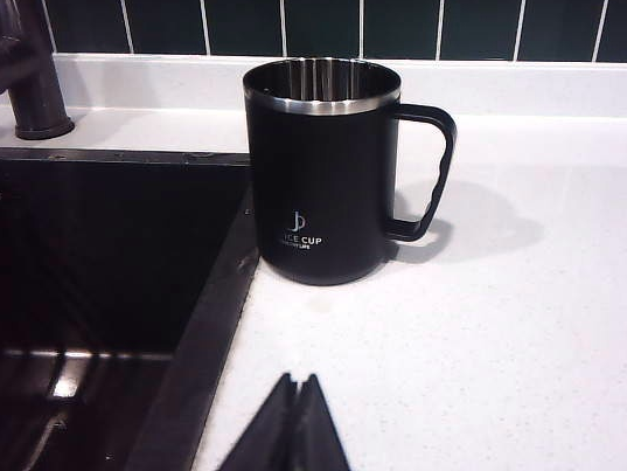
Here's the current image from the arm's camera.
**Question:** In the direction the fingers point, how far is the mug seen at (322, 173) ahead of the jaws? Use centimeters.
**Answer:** 16.6

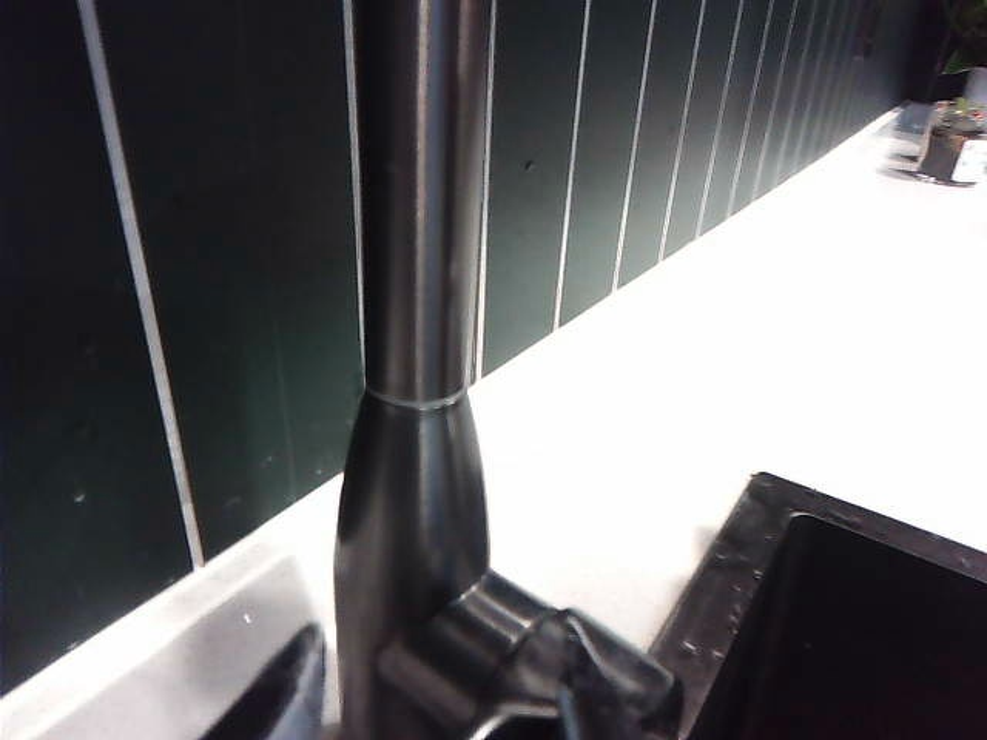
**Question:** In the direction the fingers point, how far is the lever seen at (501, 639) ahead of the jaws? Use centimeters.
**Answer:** 5.3

